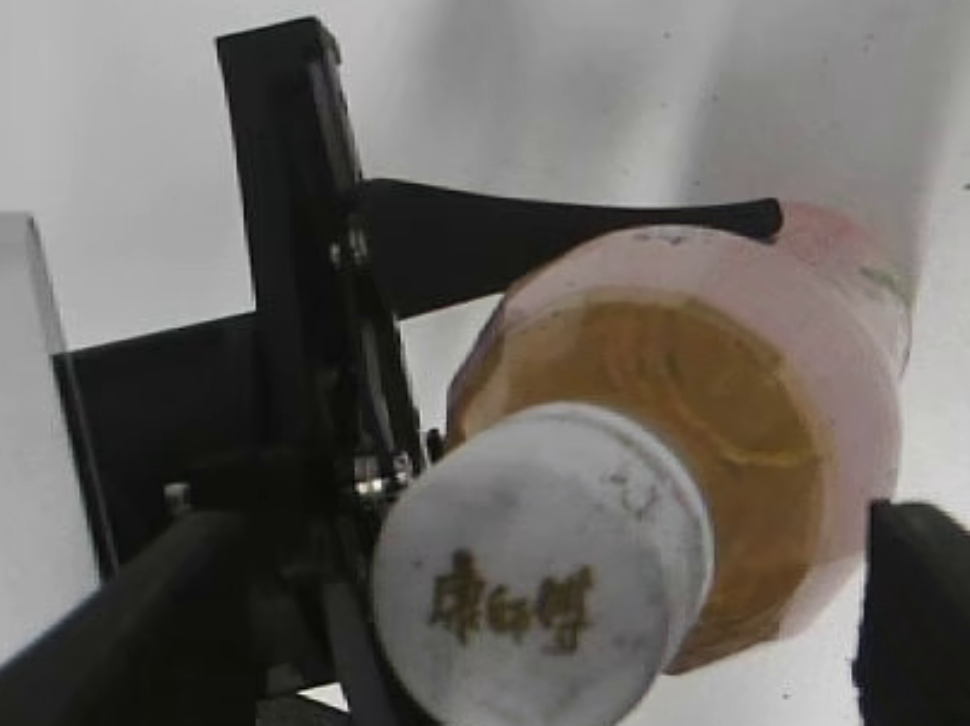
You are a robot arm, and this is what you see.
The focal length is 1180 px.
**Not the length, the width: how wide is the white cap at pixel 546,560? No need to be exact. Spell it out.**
Four centimetres

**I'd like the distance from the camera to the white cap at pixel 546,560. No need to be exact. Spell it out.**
Eleven centimetres

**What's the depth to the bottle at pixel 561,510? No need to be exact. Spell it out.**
Eleven centimetres

